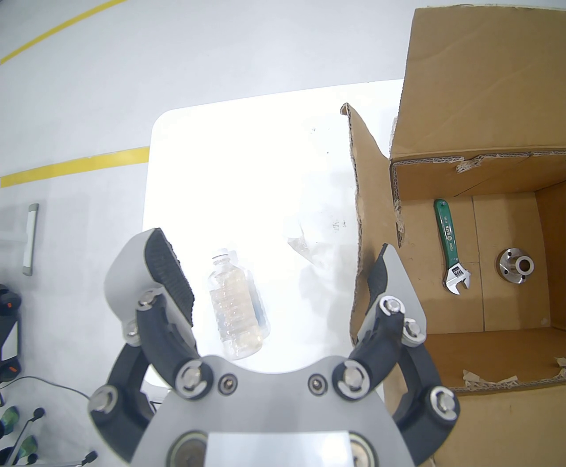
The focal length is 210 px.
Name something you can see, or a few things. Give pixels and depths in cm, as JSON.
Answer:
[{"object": "white table", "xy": [247, 177], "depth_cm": 42.2}]

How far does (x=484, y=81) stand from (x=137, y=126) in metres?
1.596

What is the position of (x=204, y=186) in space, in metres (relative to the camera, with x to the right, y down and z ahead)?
(-0.148, -0.102, 0.437)

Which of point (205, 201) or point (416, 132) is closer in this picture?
point (416, 132)

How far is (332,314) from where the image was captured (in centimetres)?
36.2

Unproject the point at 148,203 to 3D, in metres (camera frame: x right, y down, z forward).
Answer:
(-0.279, -0.069, 0.454)

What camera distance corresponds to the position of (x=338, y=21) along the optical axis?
42.83 inches

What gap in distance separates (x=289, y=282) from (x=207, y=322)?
176mm

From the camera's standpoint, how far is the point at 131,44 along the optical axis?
1.340m

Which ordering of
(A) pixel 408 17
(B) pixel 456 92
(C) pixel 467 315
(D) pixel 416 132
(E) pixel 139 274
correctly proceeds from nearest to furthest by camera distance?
1. (E) pixel 139 274
2. (B) pixel 456 92
3. (D) pixel 416 132
4. (C) pixel 467 315
5. (A) pixel 408 17

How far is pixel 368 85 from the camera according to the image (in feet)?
1.310

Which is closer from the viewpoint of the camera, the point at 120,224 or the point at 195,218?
the point at 195,218

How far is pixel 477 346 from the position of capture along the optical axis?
0.871 feet

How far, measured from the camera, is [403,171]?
244mm

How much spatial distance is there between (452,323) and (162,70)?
181.0 centimetres

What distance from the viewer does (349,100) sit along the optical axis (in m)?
0.403

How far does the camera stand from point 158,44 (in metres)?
1.294

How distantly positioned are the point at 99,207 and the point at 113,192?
0.130 meters
